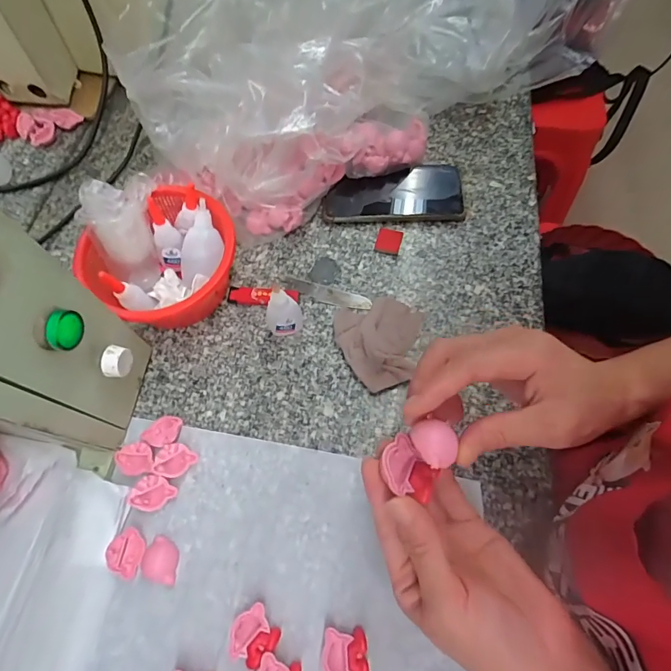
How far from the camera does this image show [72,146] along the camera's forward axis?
553 millimetres

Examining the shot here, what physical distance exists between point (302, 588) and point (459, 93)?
1.837 ft

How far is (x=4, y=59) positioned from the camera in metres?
0.504

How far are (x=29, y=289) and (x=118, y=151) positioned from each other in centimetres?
37.6

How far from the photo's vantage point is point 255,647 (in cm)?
30.6

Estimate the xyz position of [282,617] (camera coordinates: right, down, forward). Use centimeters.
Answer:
(-4.2, 22.1, 32.5)

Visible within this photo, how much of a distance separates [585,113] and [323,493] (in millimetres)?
1042

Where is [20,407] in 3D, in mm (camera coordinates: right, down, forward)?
(-201, 46, 261)

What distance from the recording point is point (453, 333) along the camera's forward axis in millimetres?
429

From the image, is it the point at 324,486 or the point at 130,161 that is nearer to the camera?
the point at 324,486

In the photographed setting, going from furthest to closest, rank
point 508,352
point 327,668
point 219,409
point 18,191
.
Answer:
point 18,191, point 219,409, point 327,668, point 508,352

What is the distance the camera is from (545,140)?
933 mm

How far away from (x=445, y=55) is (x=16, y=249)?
17.91 inches

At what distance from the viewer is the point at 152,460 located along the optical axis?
1.191 feet

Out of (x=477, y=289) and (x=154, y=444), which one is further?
(x=477, y=289)

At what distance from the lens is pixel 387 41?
0.443 metres

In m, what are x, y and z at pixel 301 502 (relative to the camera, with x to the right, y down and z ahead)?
(-0.030, 0.146, 0.362)

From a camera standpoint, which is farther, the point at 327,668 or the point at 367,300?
the point at 367,300

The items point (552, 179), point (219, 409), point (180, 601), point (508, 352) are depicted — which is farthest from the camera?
point (552, 179)

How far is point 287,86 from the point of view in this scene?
38.5cm

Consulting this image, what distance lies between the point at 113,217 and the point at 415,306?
30.1 centimetres

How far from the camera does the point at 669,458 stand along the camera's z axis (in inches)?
8.86

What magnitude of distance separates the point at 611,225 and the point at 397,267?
2076 millimetres
